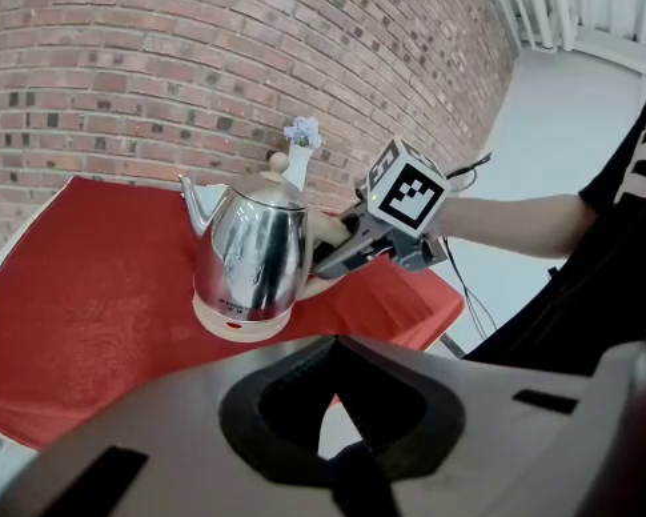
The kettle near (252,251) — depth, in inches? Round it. Around 8 in.
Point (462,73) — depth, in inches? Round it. Around 27 in.
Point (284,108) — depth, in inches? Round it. Around 21 in.
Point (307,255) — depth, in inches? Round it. Around 10 in.
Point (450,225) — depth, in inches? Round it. Around 9 in.
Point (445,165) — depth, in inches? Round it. Around 43 in.
